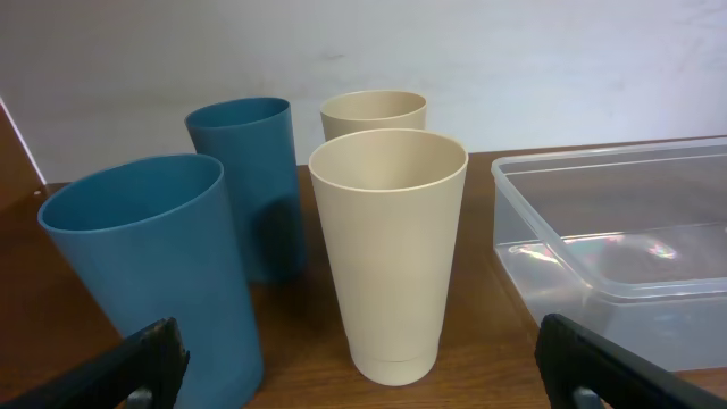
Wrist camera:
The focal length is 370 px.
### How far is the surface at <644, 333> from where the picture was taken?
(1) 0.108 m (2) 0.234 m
(2)

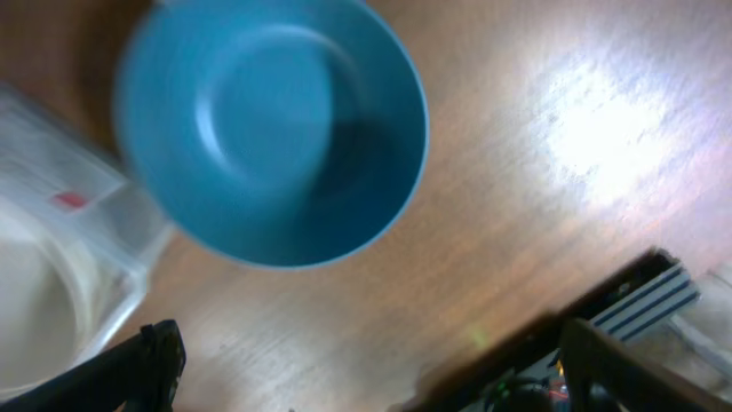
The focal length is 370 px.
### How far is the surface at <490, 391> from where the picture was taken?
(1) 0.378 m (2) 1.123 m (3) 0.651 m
(1)

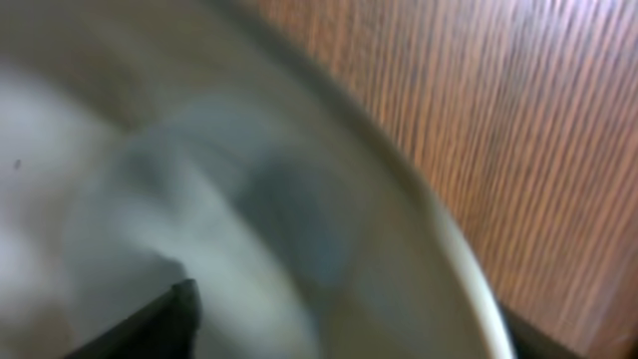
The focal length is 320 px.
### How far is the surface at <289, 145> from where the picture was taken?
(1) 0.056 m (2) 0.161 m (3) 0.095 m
(3)

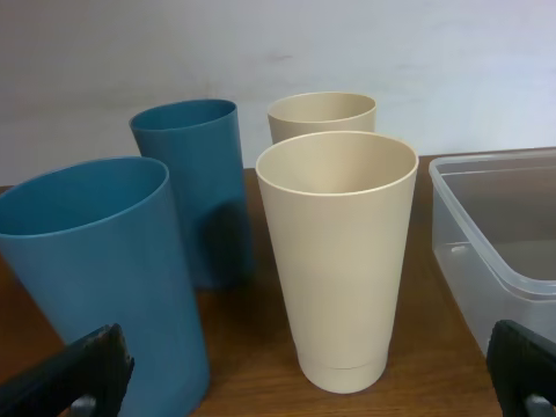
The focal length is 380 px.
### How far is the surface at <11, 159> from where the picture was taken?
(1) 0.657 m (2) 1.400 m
(1)

